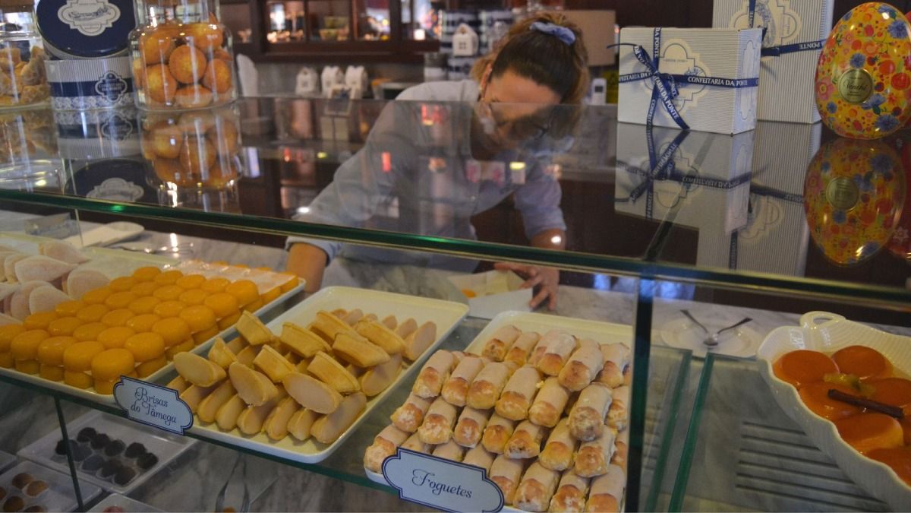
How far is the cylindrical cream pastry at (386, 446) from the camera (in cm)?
75.5
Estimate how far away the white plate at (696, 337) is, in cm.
98.5
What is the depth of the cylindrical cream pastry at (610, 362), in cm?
83.5
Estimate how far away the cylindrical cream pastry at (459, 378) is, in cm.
80.8
